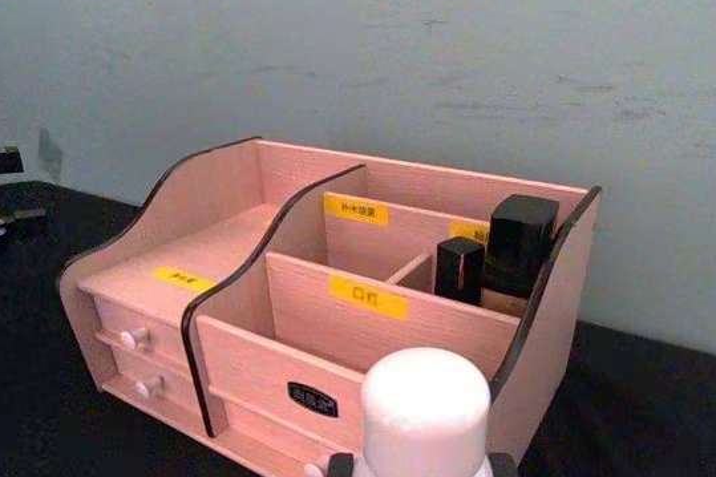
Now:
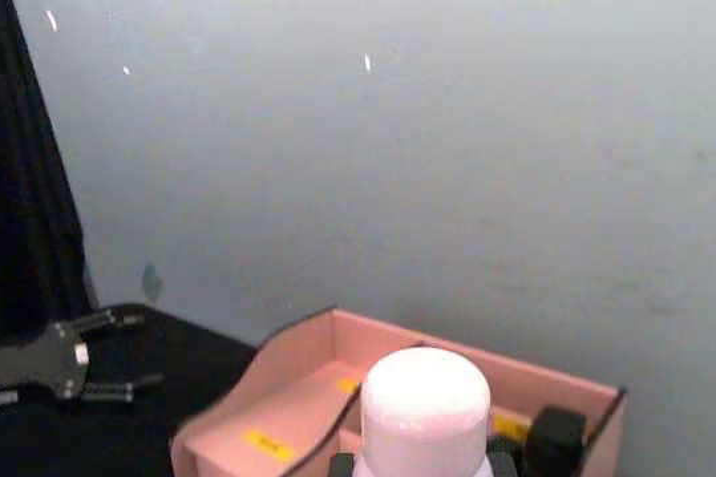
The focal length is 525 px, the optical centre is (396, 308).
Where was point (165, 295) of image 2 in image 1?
[67, 165]
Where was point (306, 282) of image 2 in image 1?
[227, 128]
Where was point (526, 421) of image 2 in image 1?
[486, 223]
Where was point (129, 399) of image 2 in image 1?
[0, 233]
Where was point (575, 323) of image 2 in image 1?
[537, 140]
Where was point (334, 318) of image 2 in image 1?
[258, 150]
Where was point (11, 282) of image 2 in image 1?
out of view
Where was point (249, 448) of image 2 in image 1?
[158, 284]
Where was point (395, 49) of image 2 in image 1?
out of view
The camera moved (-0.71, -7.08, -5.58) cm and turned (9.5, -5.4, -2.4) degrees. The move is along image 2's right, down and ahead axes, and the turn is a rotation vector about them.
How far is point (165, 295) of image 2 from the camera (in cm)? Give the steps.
Same point in image 1: (67, 165)
Lens distortion: small
With the camera's turn undone = (67, 165) rotated by (-9.5, 5.4, 2.4) degrees = (145, 249)
Parallax in y = 249 - 295 = -46 px
Pixels from centre = 249 - 308 = -59 px
Depth = (focal length * move down - pixels from centre * move ahead) / parallax = (525 * (-7.08) - (-59) * (-5.58)) / (-46) = (-3717 - 329.22) / (-46) = -4046.22 / (-46) = 88.0 cm
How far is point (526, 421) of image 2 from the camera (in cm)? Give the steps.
Same point in image 1: (486, 223)
Lens distortion: small
With the camera's turn undone = (486, 223) rotated by (-9.5, 5.4, 2.4) degrees = (538, 315)
Parallax in y = 315 - 421 = -106 px
Pixels from centre = 315 - 308 = 7 px
Depth = (focal length * move down - pixels from centre * move ahead) / parallax = (525 * (-7.08) - 7 * (-5.58)) / (-106) = (-3717 - (-39.06)) / (-106) = -3677.94 / (-106) = 34.7 cm
